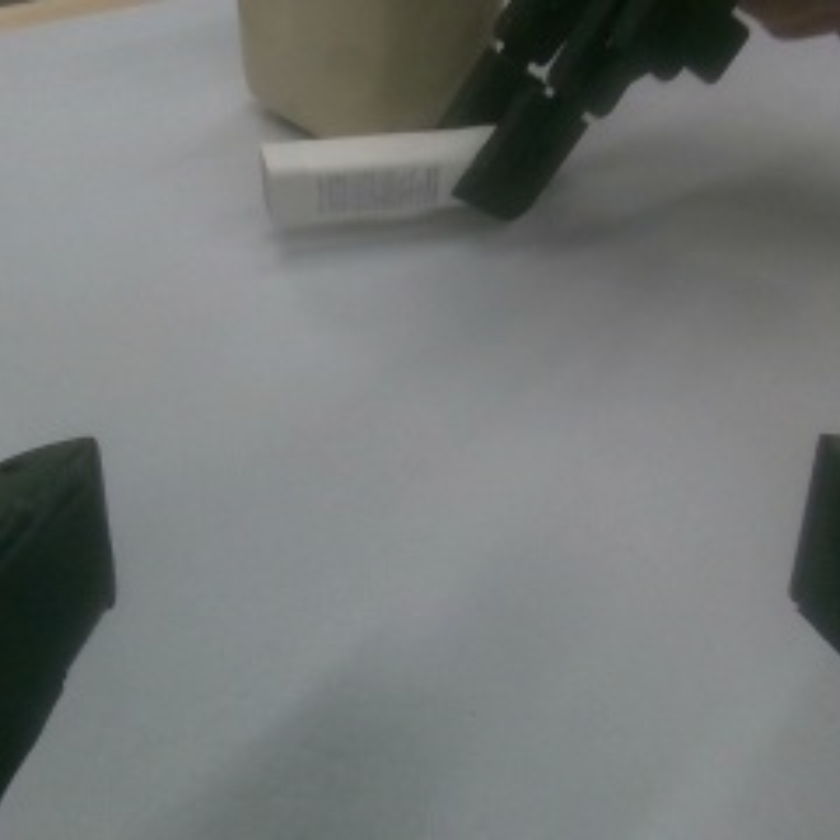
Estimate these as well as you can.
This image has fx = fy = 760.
### The white tube located at 365,176 length, in cm? No need to be exact.
Approx. 6 centimeters

### would the white tube located at 365,176 be more than 6 centimeters across
Return a boolean.
False

### What's the camera's distance to the cream cup located at 355,61, in cm? No need to be exact.
Approx. 25 centimeters

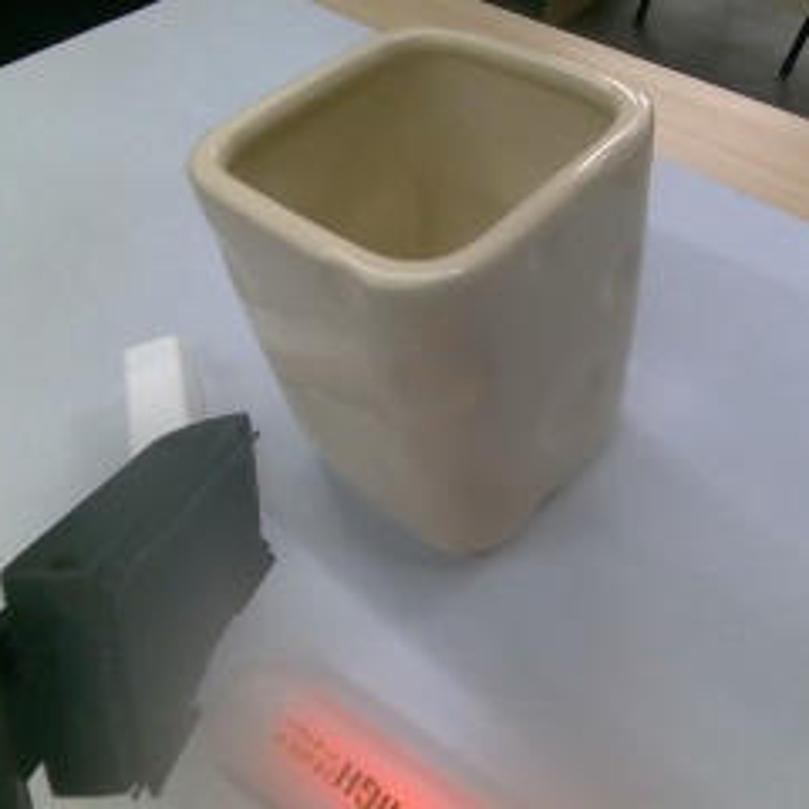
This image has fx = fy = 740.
### would the cream square ceramic cup located at 439,278 be more than 20 centimeters across
Return a boolean.
False

### What's the camera's distance to the white tube located at 160,385, in cm? No need to be exact.
Approx. 23 centimeters

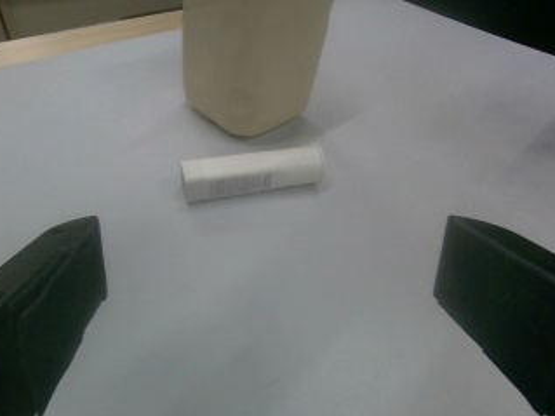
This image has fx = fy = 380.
### would the cylinder located at 251,174 be more than 4.4 centimeters across
Return a boolean.
False

### What's the camera's distance to the cylinder located at 251,174, in cm? No need to be exact.
Approx. 23 centimeters

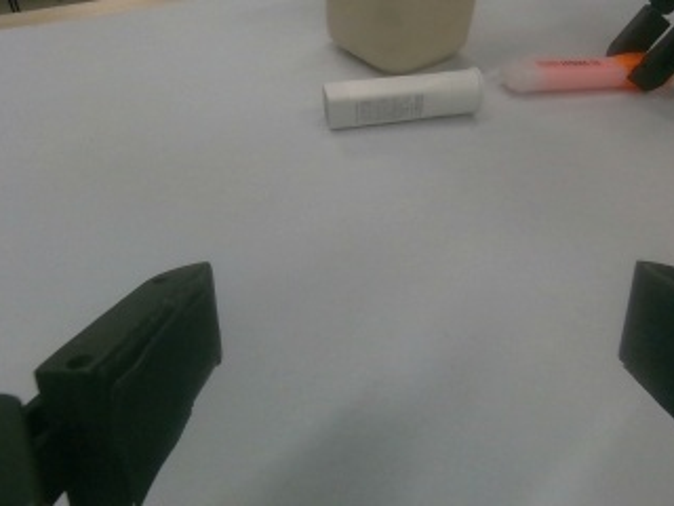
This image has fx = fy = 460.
### What's the camera's distance to the white tube located at 403,98, in cm? No need to be exact.
Approx. 25 centimeters

